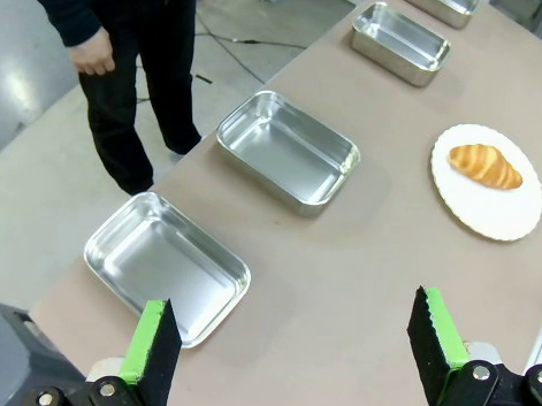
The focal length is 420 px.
**If you stretched a string from the surface at (236, 102) straight to the surface at (452, 372), how long would it be? Report lengths in inches.**
71.0

**If you stretched a string from the surface at (97, 258) straight to the surface at (264, 47), how long would it be? Report lengths in inches.**
68.7

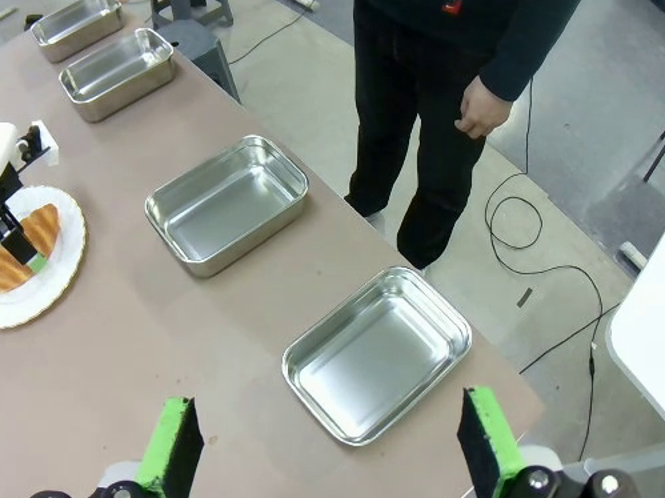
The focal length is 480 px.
**If you stretched a string from the surface at (572, 344) straight to the surface at (392, 205), how long would it be? Report lengths in inches.**
31.8

**If you stretched a string from the surface at (24, 332) straight to the surface at (484, 164), how long would it be? Report lengths in inches.**
68.5

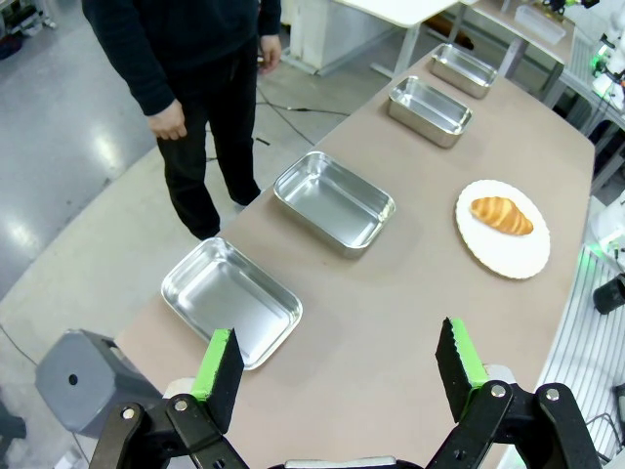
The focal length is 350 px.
**If you stretched a string from the surface at (434, 400) straight to the surface at (236, 46), how long would it be? Report lengths in inches.**
33.5

**If you stretched a string from the surface at (50, 424) straight to the surface at (346, 33), how long would it be? Report lengths in inches.**
109.9

